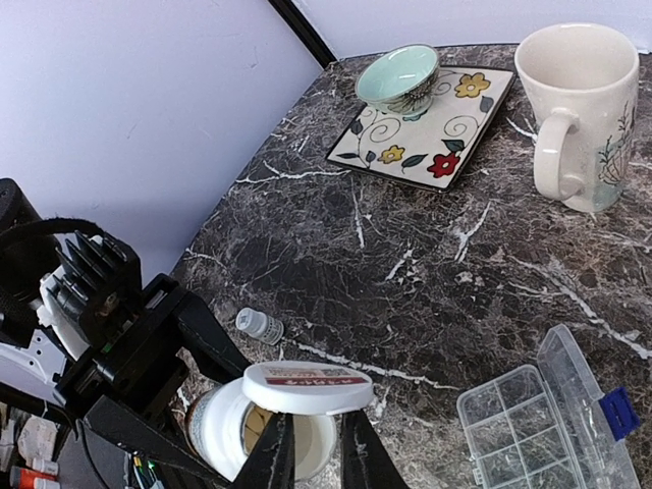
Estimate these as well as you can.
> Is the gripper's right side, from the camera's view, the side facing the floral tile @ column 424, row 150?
yes
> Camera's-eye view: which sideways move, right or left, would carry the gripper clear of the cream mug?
left
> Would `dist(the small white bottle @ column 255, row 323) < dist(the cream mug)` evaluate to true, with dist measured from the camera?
no
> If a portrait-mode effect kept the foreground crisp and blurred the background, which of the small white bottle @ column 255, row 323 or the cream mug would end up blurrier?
the small white bottle
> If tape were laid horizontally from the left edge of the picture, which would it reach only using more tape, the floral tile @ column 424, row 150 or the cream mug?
the cream mug
